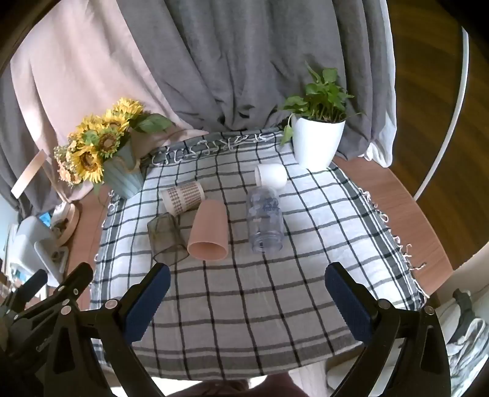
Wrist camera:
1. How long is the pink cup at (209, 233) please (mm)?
120 mm.
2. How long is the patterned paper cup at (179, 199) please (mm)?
94 mm.
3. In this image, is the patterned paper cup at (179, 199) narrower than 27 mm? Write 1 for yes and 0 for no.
0
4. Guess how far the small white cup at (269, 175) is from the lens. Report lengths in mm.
404 mm.
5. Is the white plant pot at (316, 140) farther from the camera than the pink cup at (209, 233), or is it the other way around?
The white plant pot.
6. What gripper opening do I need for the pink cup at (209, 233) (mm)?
67 mm.
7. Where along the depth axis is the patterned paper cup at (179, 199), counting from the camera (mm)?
391 mm.
